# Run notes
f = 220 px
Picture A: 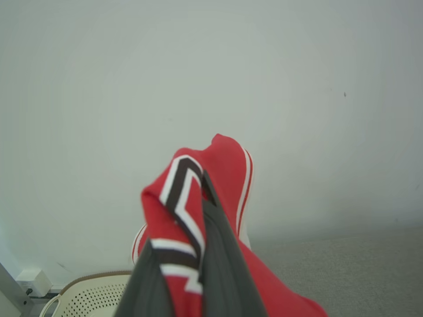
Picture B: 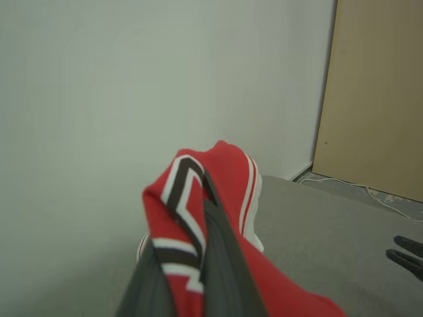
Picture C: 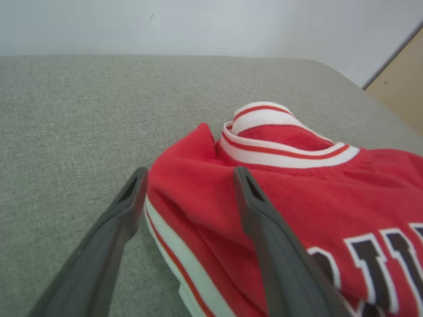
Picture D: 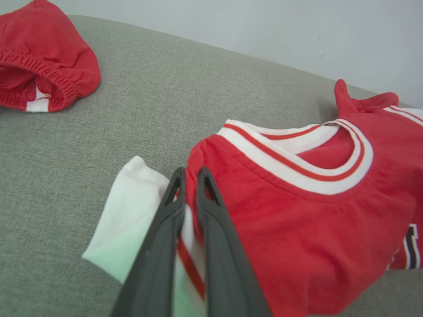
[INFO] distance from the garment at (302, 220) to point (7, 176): 0.20 metres.
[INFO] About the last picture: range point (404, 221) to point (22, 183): 0.26 metres.
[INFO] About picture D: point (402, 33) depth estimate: 0.51 metres.
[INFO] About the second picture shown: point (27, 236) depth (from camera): 0.34 metres.
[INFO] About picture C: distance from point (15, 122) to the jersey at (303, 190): 0.19 metres.
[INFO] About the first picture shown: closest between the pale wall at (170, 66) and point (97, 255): The pale wall at (170, 66).
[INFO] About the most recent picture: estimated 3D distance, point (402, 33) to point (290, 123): 0.50 metres.
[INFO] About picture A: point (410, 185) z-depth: 0.45 metres.
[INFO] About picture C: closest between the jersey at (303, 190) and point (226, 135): The jersey at (303, 190).
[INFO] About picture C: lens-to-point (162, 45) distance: 0.42 metres.
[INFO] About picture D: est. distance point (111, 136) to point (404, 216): 0.22 metres.
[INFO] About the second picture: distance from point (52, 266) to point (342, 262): 0.52 metres.
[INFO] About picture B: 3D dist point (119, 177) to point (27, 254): 0.21 metres.
